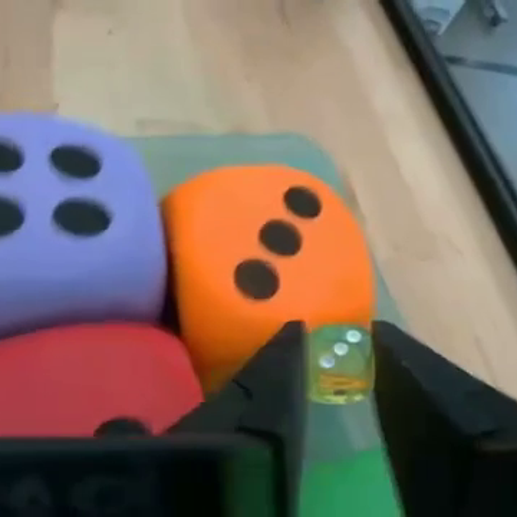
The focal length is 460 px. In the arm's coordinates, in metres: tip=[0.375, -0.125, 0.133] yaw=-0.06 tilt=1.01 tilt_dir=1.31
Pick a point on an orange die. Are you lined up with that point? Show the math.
Orange die: at (266, 259)
Spot straight below the gripper: (336, 341)
Offset right in the image ≈ -0.007 m
Offset up in the image ≈ 0.052 m
Image right, in the arm's axes = (cos(yaw), sin(yaw)) = (cos(-0.06), sin(-0.06)) = (0.998, -0.060)
Image up, in the arm's axes = (-sin(yaw), cos(yaw)) = (0.060, 0.998)
Move = offset right * image right + offset up * image up = -0.007 * (0.998, -0.060) + 0.052 * (0.060, 0.998) = (-0.004, 0.052) m
Goal = tip + move = (0.375, -0.125) + (-0.004, 0.052) = (0.371, -0.073) m
Length of the move = sqrt((-0.004)^2 + 0.052^2) = 0.052 m
Lined up (within 0.02 m)? 0.052 >= 0.02, so no
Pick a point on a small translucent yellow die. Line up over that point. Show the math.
Small translucent yellow die: at (341, 365)
Spot straight below the gripper: (336, 341)
Offset right in the image ≈ -0.003 m
Offset up in the image ≈ -0.010 m
Image right, in the arm's axes = (cos(yaw), sin(yaw)) = (cos(-0.06), sin(-0.06)) = (0.998, -0.060)
Image up, in the arm's axes = (-sin(yaw), cos(yaw)) = (0.060, 0.998)
Move = offset right * image right + offset up * image up = -0.003 * (0.998, -0.060) + (-0.010) * (0.060, 0.998) = (-0.004, -0.010) m
Goal = tip + move = (0.375, -0.125) + (-0.004, -0.010) = (0.371, -0.135) m
Length of the move = sqrt((-0.004)^2 + (-0.010)^2) = 0.011 m
Lined up before the move (within 0.02 m)? 0.011 < 0.02, so yes
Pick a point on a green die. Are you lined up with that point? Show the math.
Green die: at (354, 481)
Spot straight below the gripper: (336, 341)
Offset right in the image ≈ 0.051 m
Offset up in the image ≈ -0.009 m
Image right, in the arm's axes = (cos(yaw), sin(yaw)) = (cos(-0.06), sin(-0.06)) = (0.998, -0.060)
Image up, in the arm's axes = (-sin(yaw), cos(yaw)) = (0.060, 0.998)
Move = offset right * image right + offset up * image up = 0.051 * (0.998, -0.060) + (-0.009) * (0.060, 0.998) = (0.050, -0.012) m
Goal = tip + move = (0.375, -0.125) + (0.050, -0.012) = (0.425, -0.137) m
Length of the move = sqrt(0.050^2 + (-0.012)^2) = 0.051 m
Lined up (within 0.02 m)? 0.051 >= 0.02, so no
